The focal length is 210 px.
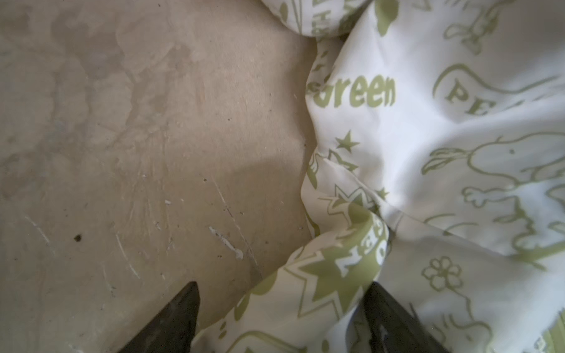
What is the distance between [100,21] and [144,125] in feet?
0.222

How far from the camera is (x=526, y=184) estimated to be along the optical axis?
7.5 centimetres

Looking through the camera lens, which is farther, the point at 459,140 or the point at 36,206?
the point at 36,206

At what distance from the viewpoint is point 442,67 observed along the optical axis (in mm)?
80

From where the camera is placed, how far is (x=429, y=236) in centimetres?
8.8

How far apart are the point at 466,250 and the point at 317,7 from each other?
10.8 centimetres

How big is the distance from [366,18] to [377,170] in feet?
0.194

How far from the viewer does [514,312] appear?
0.068 m

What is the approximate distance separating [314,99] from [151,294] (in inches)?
5.24

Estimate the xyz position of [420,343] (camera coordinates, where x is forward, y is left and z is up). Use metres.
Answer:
(0.062, -0.041, -0.047)

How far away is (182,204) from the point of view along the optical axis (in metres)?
0.123

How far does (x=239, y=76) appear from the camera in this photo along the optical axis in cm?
13.0

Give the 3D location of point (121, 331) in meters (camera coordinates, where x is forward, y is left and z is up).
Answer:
(0.117, 0.090, -0.081)

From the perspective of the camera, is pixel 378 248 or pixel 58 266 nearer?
pixel 378 248

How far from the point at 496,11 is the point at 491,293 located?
86 millimetres

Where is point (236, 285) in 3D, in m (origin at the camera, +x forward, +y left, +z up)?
(0.122, 0.027, -0.059)

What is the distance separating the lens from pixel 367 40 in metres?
0.084

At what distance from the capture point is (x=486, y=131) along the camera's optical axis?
8.6 cm

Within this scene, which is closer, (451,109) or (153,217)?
(451,109)

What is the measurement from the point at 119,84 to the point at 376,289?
173mm

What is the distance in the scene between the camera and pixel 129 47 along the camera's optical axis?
0.128m
